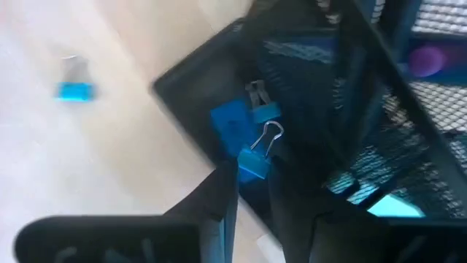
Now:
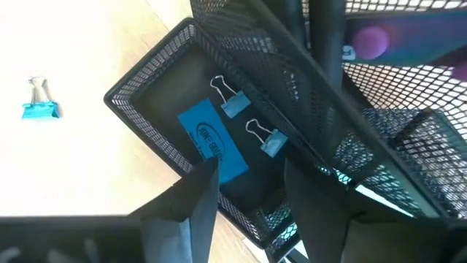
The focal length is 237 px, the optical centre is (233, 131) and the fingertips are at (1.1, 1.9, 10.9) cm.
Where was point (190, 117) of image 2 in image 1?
[221, 113]
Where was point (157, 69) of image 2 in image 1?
[197, 66]
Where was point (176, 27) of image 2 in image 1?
[223, 30]
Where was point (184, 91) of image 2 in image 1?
[218, 89]
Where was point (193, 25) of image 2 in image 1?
[241, 25]
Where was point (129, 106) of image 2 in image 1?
[165, 95]
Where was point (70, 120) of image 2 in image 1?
[105, 103]
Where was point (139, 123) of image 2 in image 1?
[174, 112]
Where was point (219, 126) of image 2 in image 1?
[247, 128]
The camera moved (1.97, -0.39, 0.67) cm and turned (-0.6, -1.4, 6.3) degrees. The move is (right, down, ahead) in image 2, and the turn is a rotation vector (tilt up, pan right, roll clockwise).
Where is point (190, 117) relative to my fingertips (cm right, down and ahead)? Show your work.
In image 1: (221, 113)
Lens distortion: small
With the camera's turn undone = (221, 113) rotated by (0.6, 1.4, -6.3) degrees = (225, 112)
Disparity in x = 225 − 190 = 35 px
Pixels from centre = 225 − 233 = -8 px
Depth = (focal length × move right − pixels from centre × move ahead) ÷ disparity = (237 × 1.97 − (-8) × 0.67) ÷ 35 = (466.89 − (-5.36)) ÷ 35 = 472.25 ÷ 35 = 13.5 cm
Right of the camera = (x − centre x) × depth ÷ focal length = (190 − 233) × 13.5 ÷ 237 = -2.4 cm
Down from the camera = (y − centre y) × depth ÷ focal length = (117 − 131) × 13.5 ÷ 237 = -0.8 cm
Offset = (right, down, depth) − fingertips = (-2.4, -0.8, 13.5) − (1.1, 1.9, 10.9) = (-3.5, -2.7, 2.6) cm
Would closing now pinch that exact spot? no
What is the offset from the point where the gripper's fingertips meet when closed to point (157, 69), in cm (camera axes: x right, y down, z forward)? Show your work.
In image 1: (197, 66)
Lens distortion: small
With the camera's turn undone = (197, 66) rotated by (0.6, 1.4, -6.3) degrees = (196, 68)
Disparity in x = 196 − 157 = 39 px
Pixels from centre = 196 − 233 = -37 px
Depth = (focal length × move right − pixels from centre × move ahead) ÷ disparity = (237 × 1.97 − (-37) × 0.67) ÷ 39 = (466.89 − (-24.79)) ÷ 39 = 491.68 ÷ 39 = 12.6 cm
Right of the camera = (x − centre x) × depth ÷ focal length = (157 − 233) × 12.6 ÷ 237 = -4.0 cm
Down from the camera = (y − centre y) × depth ÷ focal length = (69 − 131) × 12.6 ÷ 237 = -3.3 cm
Offset = (right, down, depth) − fingertips = (-4.0, -3.3, 12.6) − (1.1, 1.9, 10.9) = (-5.1, -5.2, 1.7) cm
Would closing now pinch that exact spot? no
